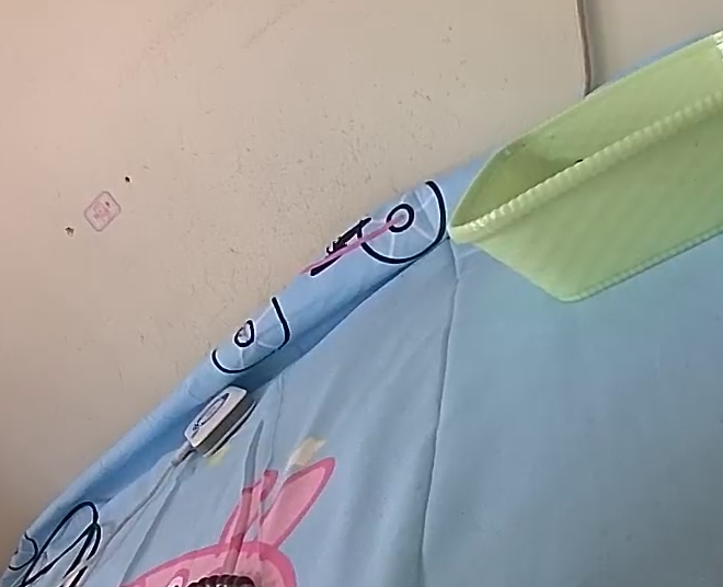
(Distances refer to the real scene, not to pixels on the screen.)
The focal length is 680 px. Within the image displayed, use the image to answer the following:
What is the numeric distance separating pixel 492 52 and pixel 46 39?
37.0cm

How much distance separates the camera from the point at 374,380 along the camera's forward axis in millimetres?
357

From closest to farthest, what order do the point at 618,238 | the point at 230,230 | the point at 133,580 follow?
the point at 618,238
the point at 133,580
the point at 230,230

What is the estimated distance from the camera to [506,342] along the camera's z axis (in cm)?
28.2

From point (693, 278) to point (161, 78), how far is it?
0.441 m

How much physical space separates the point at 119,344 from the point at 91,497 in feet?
0.573

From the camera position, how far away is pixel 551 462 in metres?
0.189

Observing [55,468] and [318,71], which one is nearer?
[318,71]

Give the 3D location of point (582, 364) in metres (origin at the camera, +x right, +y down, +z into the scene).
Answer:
(0.077, 0.024, 0.226)

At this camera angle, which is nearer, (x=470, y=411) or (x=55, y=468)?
(x=470, y=411)

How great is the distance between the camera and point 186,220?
0.554 metres

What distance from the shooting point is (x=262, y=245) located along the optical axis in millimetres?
554

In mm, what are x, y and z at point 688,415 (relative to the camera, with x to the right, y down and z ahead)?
(87, 31, 163)

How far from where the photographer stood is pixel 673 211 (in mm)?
235

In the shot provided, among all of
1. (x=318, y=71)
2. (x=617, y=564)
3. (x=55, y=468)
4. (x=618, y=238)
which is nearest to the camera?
(x=617, y=564)

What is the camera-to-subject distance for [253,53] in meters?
0.499

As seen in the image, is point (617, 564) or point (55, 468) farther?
point (55, 468)

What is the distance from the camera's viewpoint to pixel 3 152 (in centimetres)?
55.2

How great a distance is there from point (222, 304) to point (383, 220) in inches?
6.59

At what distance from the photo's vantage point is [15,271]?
59.3 centimetres

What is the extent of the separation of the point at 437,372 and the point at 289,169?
0.275 m

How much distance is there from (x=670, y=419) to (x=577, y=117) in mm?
258

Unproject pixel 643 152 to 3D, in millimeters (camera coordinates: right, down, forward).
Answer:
(96, -54, 222)
